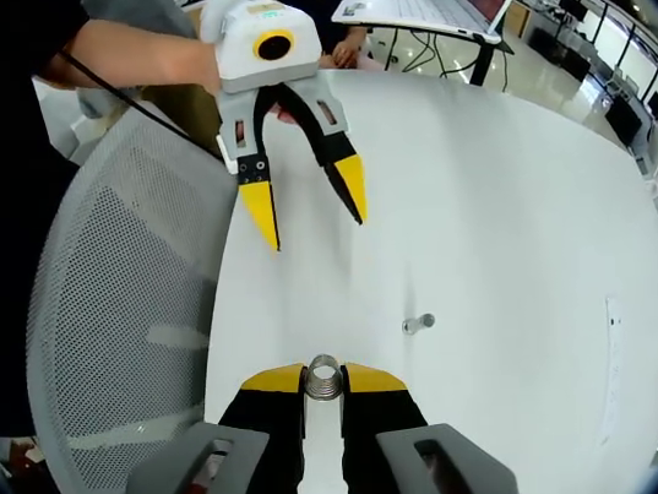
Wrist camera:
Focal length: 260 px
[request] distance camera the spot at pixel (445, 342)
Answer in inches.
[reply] 9.0 in
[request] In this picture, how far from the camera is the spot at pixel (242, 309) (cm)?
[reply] 25.2 cm
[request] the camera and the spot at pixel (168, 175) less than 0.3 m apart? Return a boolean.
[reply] True
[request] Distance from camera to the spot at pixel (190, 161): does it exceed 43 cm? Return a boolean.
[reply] False
